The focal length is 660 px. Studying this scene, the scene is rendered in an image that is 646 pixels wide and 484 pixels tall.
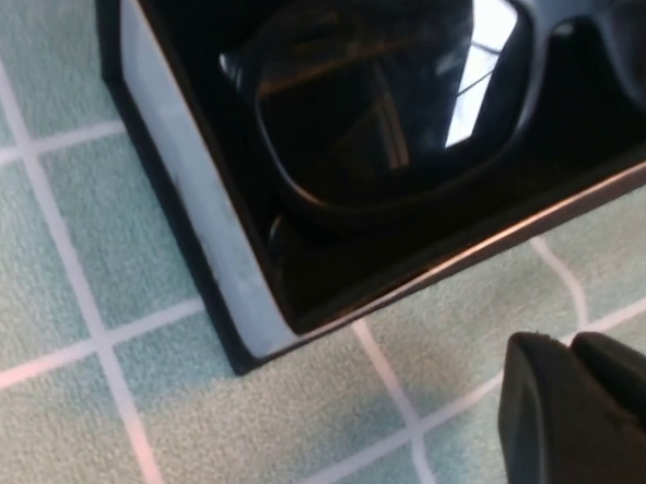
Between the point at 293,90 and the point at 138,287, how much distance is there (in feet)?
0.16

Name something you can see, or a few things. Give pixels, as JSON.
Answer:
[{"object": "glasses", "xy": [402, 106]}]

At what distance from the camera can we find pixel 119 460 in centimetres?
11.7

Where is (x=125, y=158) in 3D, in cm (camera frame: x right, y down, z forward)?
(-4.0, -1.7, 13.3)

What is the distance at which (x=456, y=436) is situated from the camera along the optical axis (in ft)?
0.44

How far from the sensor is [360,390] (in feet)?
0.43

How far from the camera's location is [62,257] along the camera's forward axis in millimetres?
125

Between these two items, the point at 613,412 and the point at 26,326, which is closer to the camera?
the point at 613,412

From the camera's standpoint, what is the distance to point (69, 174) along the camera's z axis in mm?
130

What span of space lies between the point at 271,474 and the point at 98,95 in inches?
3.27

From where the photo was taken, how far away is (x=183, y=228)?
0.13m

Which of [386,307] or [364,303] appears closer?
[364,303]

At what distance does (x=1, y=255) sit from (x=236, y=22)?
6.1 centimetres

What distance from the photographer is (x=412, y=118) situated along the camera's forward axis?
115 mm

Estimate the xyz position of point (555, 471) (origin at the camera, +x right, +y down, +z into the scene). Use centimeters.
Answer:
(2.8, 2.8, 8.0)

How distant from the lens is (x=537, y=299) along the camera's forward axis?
14.7 cm

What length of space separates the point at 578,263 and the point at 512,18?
5.9 centimetres

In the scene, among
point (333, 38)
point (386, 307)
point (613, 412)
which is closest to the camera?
point (613, 412)
